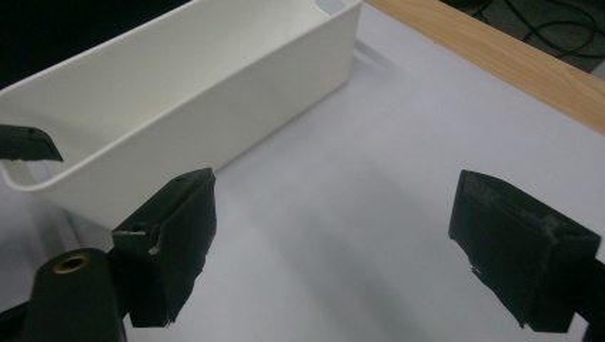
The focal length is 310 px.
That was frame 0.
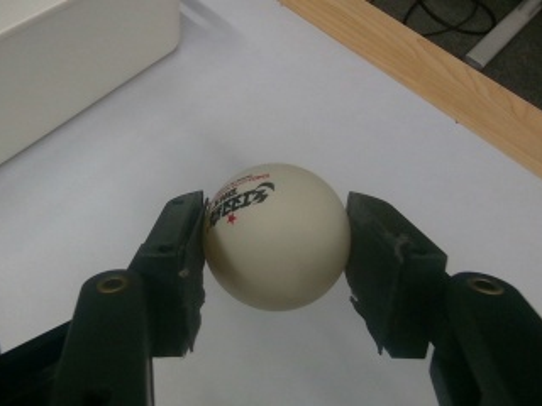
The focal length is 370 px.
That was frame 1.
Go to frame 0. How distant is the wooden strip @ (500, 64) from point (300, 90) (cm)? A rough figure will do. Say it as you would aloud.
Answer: Twenty-five centimetres.
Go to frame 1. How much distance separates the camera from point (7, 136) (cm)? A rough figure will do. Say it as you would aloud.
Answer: Twenty-three centimetres.
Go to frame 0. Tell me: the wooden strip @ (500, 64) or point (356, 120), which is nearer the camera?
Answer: Point (356, 120).
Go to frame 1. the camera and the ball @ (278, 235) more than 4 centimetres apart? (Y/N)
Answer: Y.
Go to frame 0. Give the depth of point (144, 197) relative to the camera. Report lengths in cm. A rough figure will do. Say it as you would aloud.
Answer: Twenty-three centimetres.
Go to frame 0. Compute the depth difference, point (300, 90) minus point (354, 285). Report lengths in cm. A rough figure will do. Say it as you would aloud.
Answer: Five centimetres.
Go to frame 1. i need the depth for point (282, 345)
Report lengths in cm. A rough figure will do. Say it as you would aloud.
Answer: Twenty-four centimetres.
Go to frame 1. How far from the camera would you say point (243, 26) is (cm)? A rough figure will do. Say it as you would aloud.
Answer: Thirty-five centimetres.
